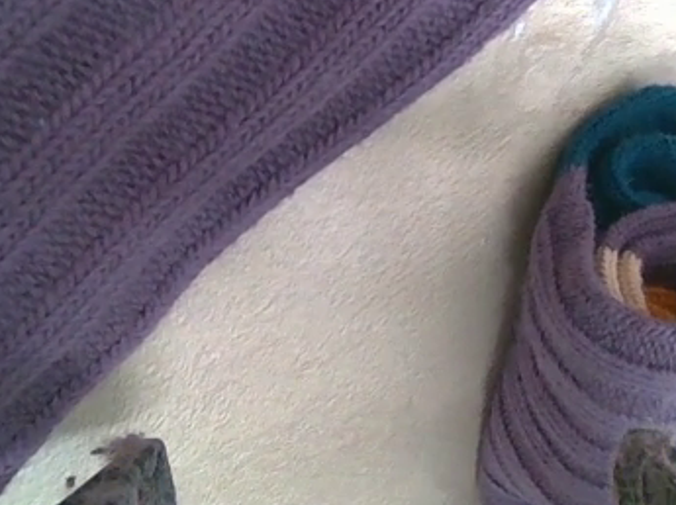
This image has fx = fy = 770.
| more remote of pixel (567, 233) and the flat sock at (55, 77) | Pixel (567, 233) |
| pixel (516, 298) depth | 15 centimetres |
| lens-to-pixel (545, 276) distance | 13 centimetres |
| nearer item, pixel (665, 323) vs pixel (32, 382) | Pixel (32, 382) |
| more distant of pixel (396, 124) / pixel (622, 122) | Pixel (622, 122) |
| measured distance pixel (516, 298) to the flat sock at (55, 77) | 11 centimetres |
